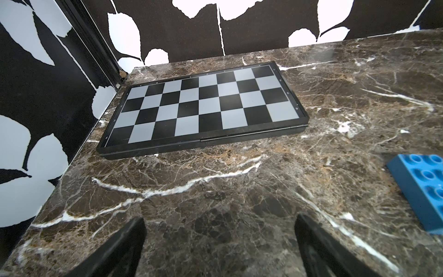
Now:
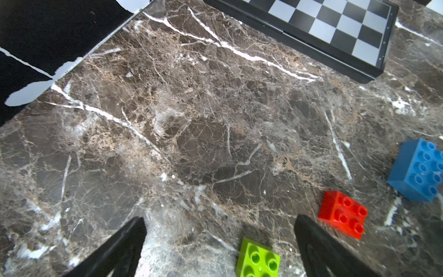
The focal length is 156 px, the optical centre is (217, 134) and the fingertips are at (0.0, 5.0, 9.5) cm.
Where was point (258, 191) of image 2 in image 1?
out of view
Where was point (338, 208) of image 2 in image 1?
out of view
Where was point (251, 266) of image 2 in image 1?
out of view
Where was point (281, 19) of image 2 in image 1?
[190, 134]
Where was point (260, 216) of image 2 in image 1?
out of view
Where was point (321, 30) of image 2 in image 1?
[232, 117]
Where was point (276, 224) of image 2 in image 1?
out of view
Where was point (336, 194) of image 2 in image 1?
out of view
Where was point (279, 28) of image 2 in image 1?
[195, 139]
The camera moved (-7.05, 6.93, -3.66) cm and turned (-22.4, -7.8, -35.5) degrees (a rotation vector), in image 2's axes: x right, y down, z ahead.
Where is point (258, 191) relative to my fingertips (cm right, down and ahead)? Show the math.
Same point in image 1: out of view, so can't triangulate
Depth by eye ~ 17.6 cm
Right of the camera ~ 4.7 cm
Down from the camera ~ 6.1 cm
From the fingertips = (right, down, depth) - fingertips = (4.7, 6.1, 17.6) - (0.0, 5.0, 9.5) = (4.7, 1.1, 8.1) cm
Would closing now pinch that exact spot? no
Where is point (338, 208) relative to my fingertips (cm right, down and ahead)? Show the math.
Same point in image 1: out of view, so can't triangulate
Depth by eye ~ 15.9 cm
Right of the camera ~ 12.4 cm
Down from the camera ~ 7.1 cm
From the fingertips = (right, down, depth) - fingertips = (12.4, 7.1, 15.9) - (0.0, 5.0, 9.5) = (12.4, 2.1, 6.4) cm
Would closing now pinch that exact spot? no
